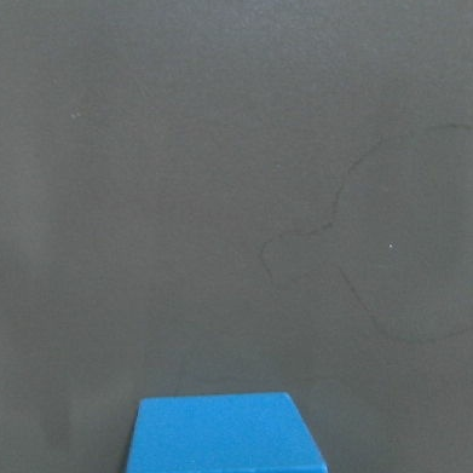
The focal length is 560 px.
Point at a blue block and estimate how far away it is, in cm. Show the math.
Pixel: (240, 453)
Endpoints: (130, 453), (318, 453)
Size in the image = 318 − 130 = 188 px
Real size ≈ 4.7 cm
Depth = focal length × real size / size in the image = 560 × 4.7 / 188 = 14.0 cm
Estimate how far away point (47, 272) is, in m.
0.18
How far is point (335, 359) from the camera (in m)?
0.18
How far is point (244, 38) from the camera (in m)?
0.18
